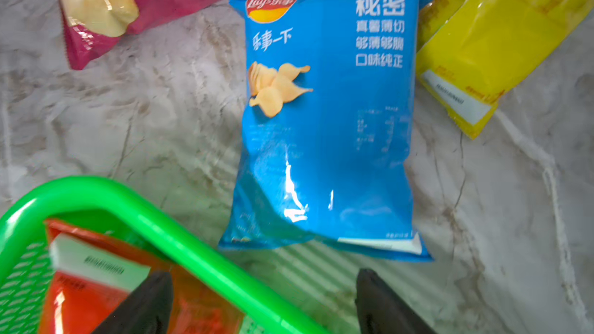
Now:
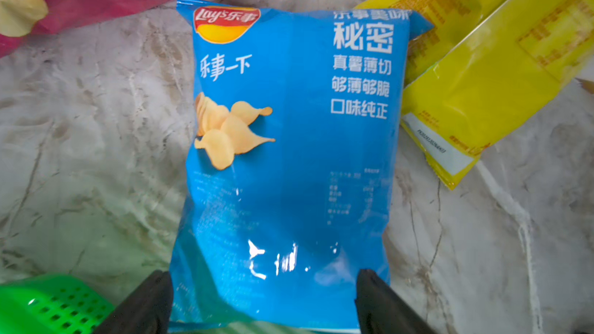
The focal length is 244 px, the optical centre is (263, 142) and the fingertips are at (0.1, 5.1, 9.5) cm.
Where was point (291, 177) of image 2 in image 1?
[327, 116]
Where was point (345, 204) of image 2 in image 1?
[371, 134]
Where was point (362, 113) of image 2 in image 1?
[381, 63]
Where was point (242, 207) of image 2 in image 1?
[291, 141]
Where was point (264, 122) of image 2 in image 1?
[304, 77]
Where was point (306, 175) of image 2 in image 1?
[339, 114]
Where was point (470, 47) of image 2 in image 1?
[474, 4]
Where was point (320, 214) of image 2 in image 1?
[350, 143]
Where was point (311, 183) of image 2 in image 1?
[342, 120]
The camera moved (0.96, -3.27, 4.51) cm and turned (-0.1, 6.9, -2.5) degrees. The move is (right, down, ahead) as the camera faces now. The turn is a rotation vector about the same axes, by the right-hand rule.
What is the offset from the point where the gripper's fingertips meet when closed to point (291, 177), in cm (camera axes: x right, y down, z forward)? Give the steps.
Same point in image 1: (327, 116)
Lens distortion: small, but non-square pixels can throw off triangulation
Depth by eye ~ 12.9 cm
Right of the camera ~ 1.5 cm
Down from the camera ~ 1.7 cm
From the fingertips = (right, down, depth) - fingertips = (1.5, 1.7, 12.9) - (0.1, 5.1, 9.5) = (1.4, -3.4, 3.4) cm
Between the fingers? no
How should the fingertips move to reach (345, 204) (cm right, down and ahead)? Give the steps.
Same point in image 1: (371, 134)
Lens distortion: small
With the camera's turn undone = (371, 134) rotated by (0.1, -6.9, 2.5) degrees = (338, 138)
Parallax in y = 138 - 204 = -66 px
Pixels from centre = 138 - 142 = -4 px
Depth = (focal length * move down - pixels from centre * move ahead) / parallax = (244 * (-3.27) - (-4) * 4.51) / (-66) = (-797.88 - (-18.04)) / (-66) = -779.84 / (-66) = 11.8 cm
Right of the camera ~ 4.0 cm
Down from the camera ~ 2.8 cm
From the fingertips = (right, down, depth) - fingertips = (4.0, 2.8, 11.8) - (0.1, 5.1, 9.5) = (3.9, -2.3, 2.3) cm
Between the fingers? no
